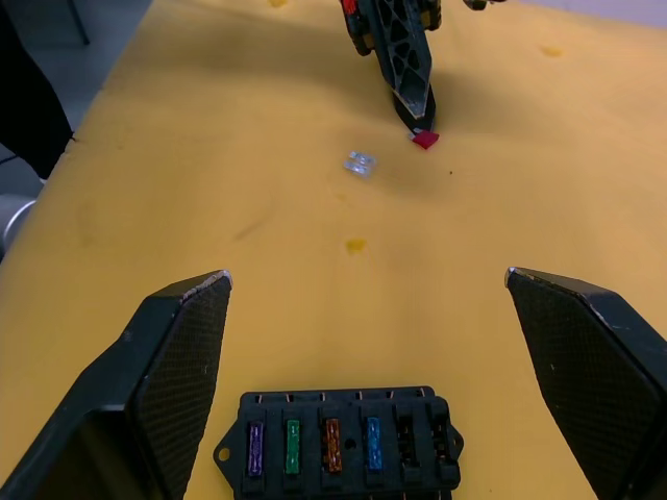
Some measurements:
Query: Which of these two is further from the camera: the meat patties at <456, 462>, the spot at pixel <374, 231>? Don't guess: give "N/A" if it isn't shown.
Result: N/A
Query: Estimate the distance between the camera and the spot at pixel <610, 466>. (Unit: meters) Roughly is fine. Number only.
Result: 0.07
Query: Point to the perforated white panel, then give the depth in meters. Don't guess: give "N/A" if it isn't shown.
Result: N/A
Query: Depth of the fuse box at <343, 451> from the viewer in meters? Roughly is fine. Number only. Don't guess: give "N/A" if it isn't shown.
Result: 0.16
